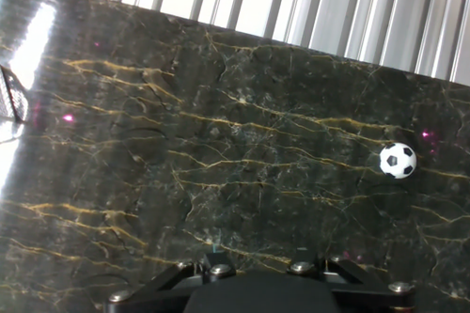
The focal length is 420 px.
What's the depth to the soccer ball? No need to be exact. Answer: About 16 inches
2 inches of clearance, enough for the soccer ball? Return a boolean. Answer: True
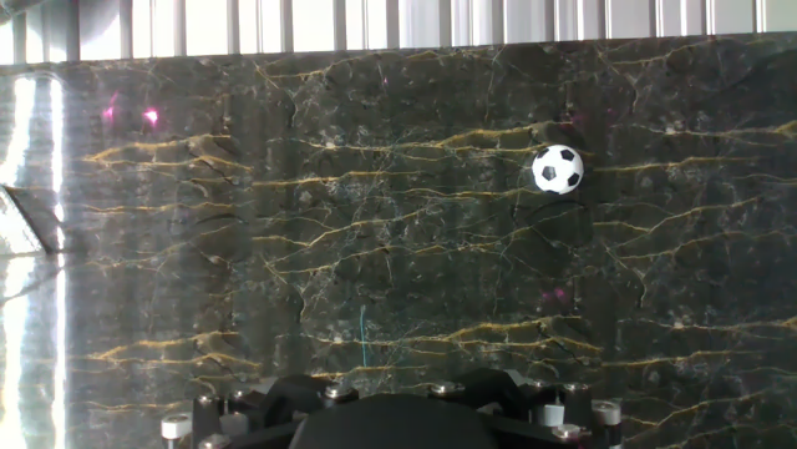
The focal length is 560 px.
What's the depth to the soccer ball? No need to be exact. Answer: About 15 inches
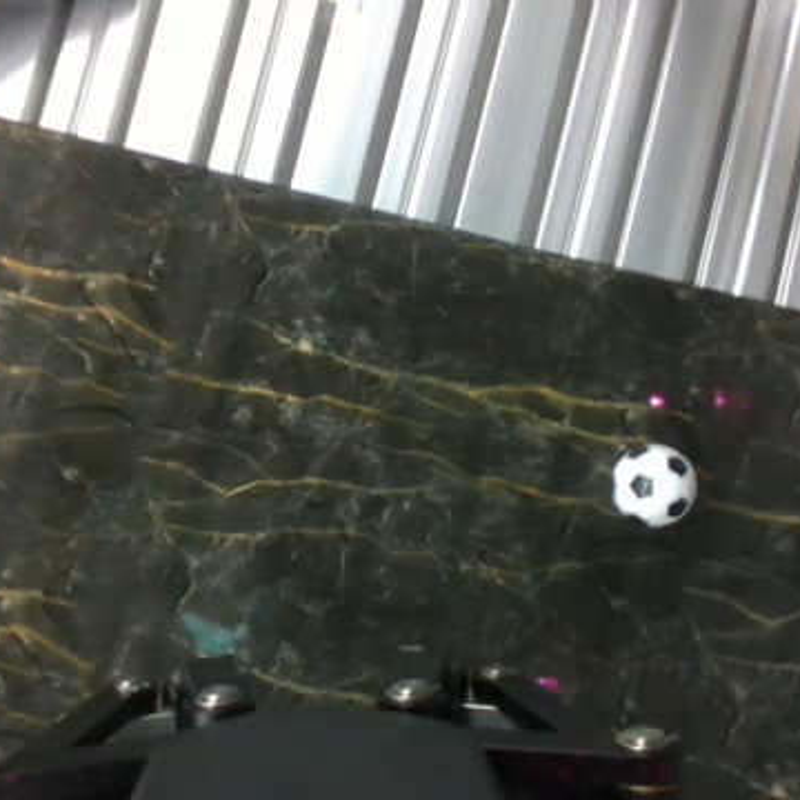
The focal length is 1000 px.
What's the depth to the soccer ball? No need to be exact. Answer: About 17 inches
